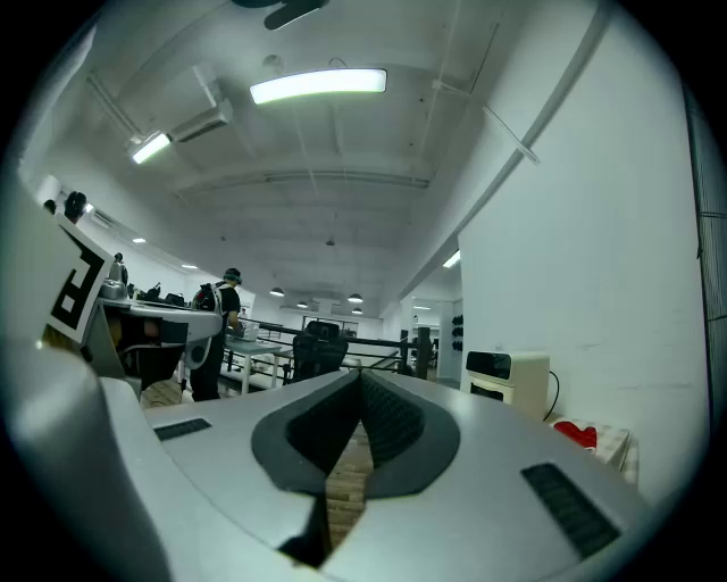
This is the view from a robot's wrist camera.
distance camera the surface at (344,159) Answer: 2.11 m.
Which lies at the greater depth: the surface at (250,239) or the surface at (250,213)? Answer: The surface at (250,239).
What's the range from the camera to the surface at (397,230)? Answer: 3.72 m.
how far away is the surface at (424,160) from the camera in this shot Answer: 1.96 m.
